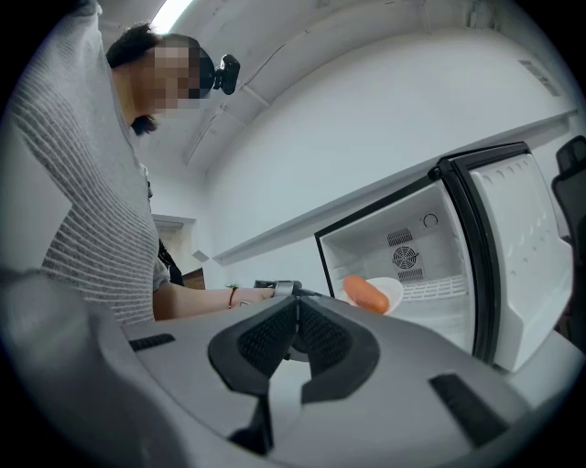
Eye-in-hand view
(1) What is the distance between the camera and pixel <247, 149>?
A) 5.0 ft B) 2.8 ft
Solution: A
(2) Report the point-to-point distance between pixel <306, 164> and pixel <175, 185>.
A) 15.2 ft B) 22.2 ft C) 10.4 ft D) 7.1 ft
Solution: D
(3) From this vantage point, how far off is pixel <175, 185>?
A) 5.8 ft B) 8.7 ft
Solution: A
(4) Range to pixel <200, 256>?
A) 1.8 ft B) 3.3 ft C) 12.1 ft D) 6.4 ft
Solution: D
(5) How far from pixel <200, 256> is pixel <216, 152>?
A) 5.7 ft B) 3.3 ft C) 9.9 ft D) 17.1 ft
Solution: A
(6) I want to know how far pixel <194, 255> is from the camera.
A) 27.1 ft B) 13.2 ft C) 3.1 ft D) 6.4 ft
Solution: D
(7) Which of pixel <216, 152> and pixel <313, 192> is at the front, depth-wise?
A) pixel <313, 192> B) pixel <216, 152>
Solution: A
